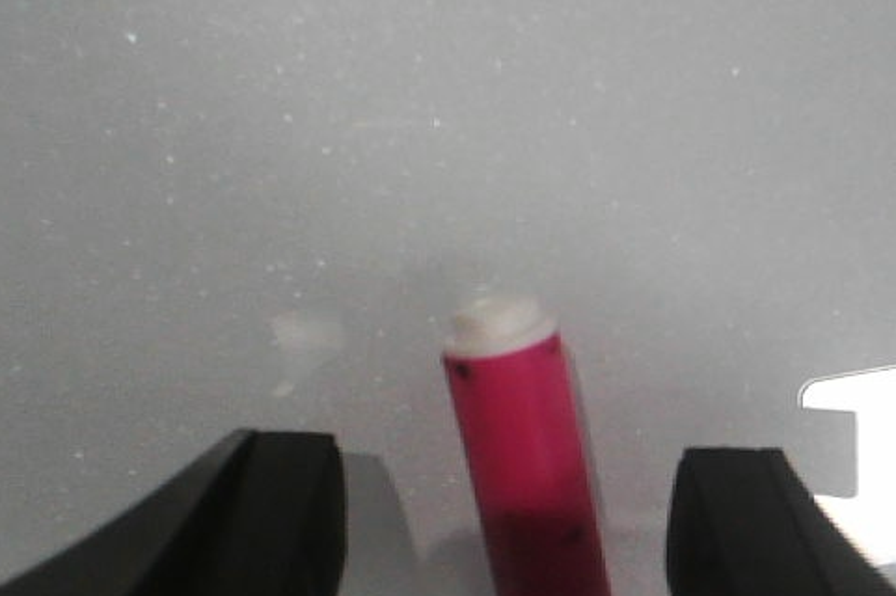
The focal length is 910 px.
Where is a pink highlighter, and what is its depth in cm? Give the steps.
Pixel: (505, 356)
Edge pixels: (490, 559), (599, 534)
Size in pixels = √((599 - 490)² + (559 - 534)²) = 112 px
Physical size ≈ 1.4 cm
Depth = focal length × physical size / size in pixels = 910 × 1.4 / 112 = 11.4 cm
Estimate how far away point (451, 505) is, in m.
0.128
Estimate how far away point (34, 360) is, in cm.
12.5
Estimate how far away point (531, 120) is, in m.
0.122
